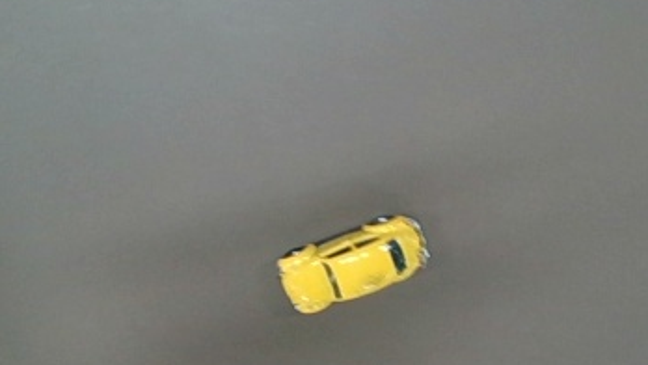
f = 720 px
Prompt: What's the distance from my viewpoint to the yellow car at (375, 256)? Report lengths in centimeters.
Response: 50.9 centimeters or so.

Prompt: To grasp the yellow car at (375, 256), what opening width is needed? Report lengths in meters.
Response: 0.047 meters wide.

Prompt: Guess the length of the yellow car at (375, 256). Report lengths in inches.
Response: Best guess, 4.2 inches.

